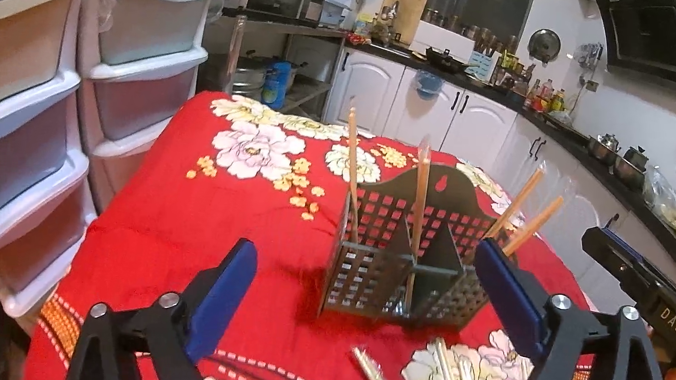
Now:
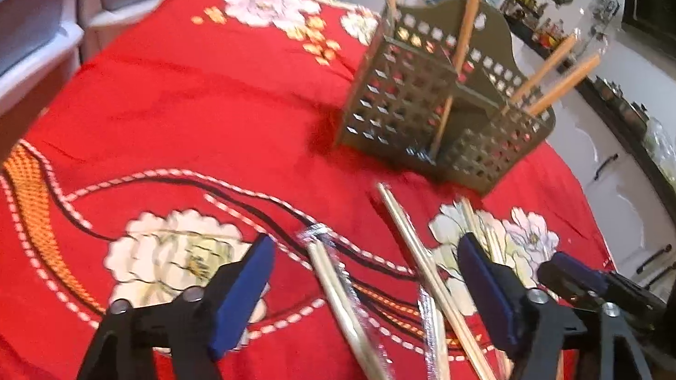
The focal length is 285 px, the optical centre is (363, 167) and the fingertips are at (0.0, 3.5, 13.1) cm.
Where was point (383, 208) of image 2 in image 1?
[359, 367]
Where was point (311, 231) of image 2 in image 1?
out of view
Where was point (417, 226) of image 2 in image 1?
[389, 377]
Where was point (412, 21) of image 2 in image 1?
[376, 198]
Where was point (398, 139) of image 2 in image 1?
[372, 304]
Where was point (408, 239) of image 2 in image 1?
out of view
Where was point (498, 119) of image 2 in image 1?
[461, 281]
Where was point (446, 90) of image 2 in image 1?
[406, 272]
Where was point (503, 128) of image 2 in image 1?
[467, 285]
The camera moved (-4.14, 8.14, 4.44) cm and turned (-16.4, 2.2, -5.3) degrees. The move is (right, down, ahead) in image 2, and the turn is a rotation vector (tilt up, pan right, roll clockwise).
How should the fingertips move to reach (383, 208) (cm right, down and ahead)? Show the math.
Same point in image 1: (359, 367)
Lens distortion: too large to triangulate
Depth ≈ 21.6 cm
Right of the camera = (x - centre x) × depth / focal length = (383 - 363) × 21.6 / 285 = 1.5 cm
Down from the camera = (y - centre y) × depth / focal length = (208 - 167) × 21.6 / 285 = 3.1 cm
From the fingertips = (right, down, depth) - fingertips = (1.5, 3.1, 21.6) - (0.0, 3.5, 13.1) = (1.5, -0.4, 8.5) cm
If I closed now, would that point be between the fingertips? no
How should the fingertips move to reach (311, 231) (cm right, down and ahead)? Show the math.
Same point in image 1: out of view, so can't triangulate
Depth ≈ 17.9 cm
Right of the camera ≈ -3.4 cm
Down from the camera ≈ 4.2 cm
From the fingertips = (right, down, depth) - fingertips = (-3.4, 4.2, 17.9) - (0.0, 3.5, 13.1) = (-3.4, 0.7, 4.8) cm
If I closed now, would that point be between the fingertips? no
